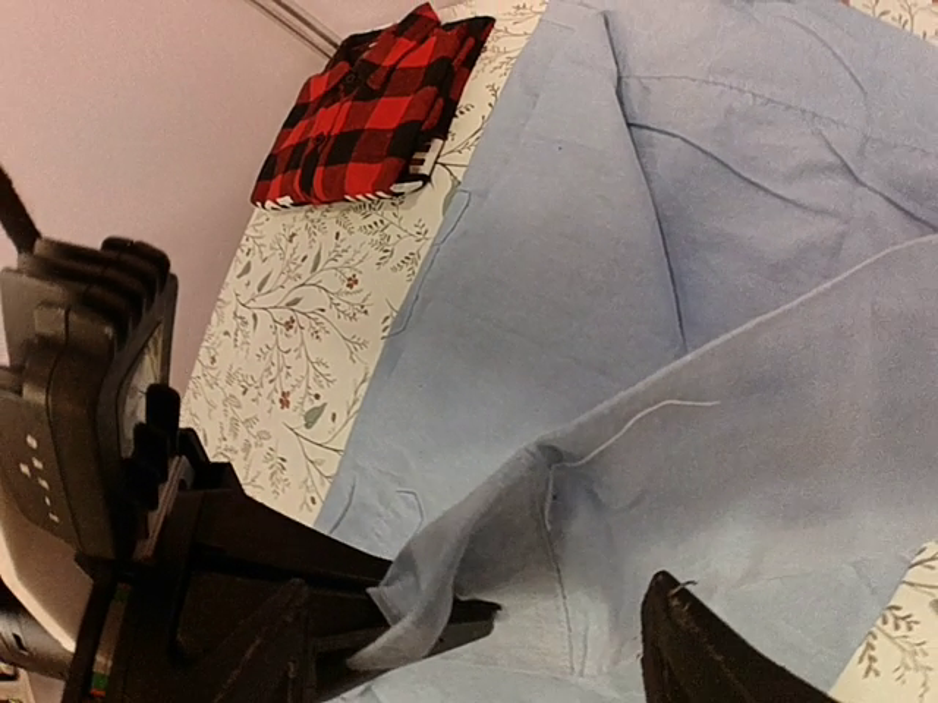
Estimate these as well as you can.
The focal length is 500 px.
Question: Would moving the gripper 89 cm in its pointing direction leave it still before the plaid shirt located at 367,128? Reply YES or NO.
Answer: NO

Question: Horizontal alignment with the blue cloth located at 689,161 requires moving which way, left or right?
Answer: Right

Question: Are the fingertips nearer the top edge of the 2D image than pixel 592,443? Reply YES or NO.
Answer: NO

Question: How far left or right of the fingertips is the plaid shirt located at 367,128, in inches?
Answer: Left: 3.7 in

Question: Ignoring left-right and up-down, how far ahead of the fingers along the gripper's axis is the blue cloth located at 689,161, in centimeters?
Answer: 22.0 cm

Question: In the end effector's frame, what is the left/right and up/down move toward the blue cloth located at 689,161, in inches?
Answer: Right: 5.0 in / up: 3.0 in

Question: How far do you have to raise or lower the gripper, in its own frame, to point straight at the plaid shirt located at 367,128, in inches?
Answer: Up: 3.6 in

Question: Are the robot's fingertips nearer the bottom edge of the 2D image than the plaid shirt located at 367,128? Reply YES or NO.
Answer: YES

